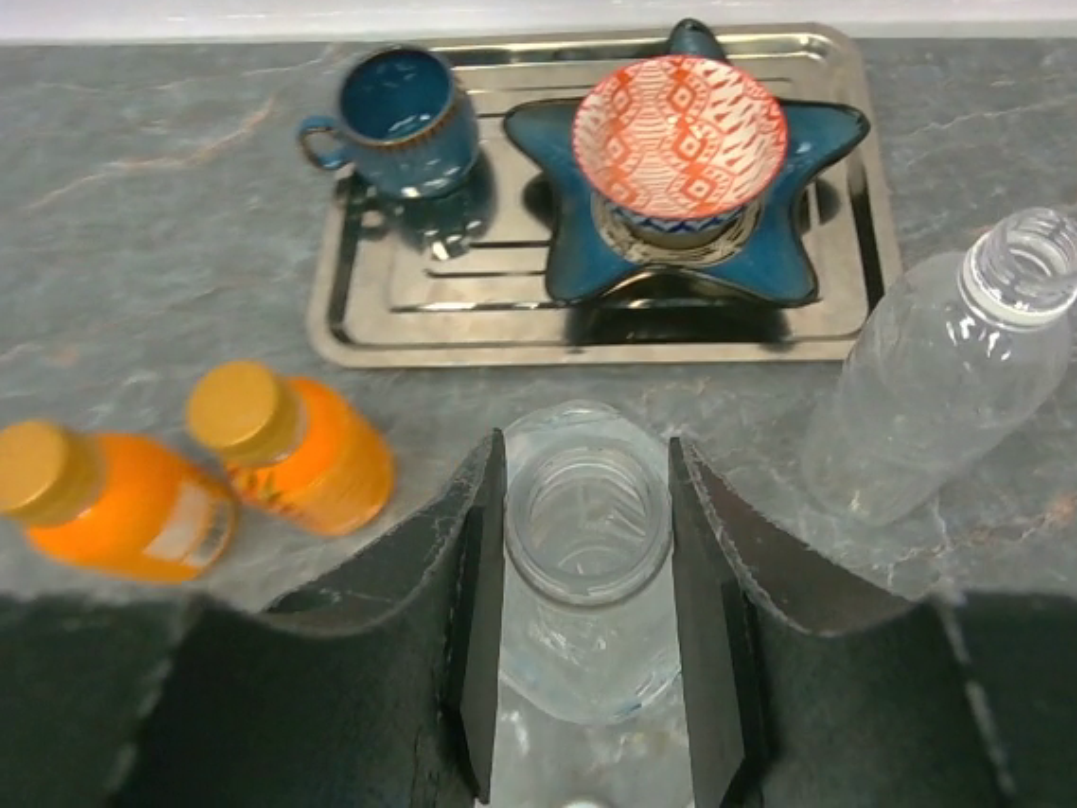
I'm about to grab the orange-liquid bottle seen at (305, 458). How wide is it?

0.061 m

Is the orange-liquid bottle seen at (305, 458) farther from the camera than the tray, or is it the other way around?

the tray

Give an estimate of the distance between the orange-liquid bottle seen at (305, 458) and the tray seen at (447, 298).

0.155 m

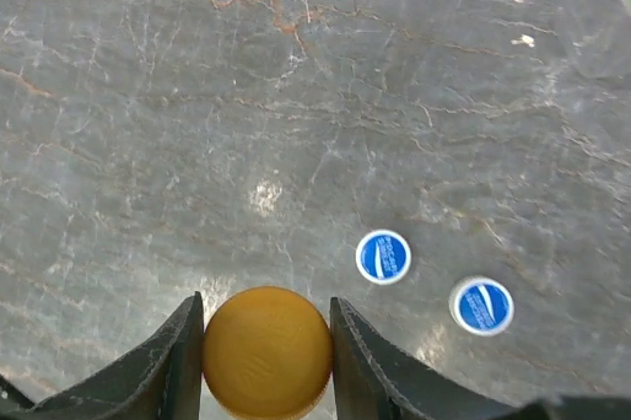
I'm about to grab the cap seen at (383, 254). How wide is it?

0.029 m

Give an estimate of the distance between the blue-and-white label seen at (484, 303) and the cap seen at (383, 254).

0.057 m

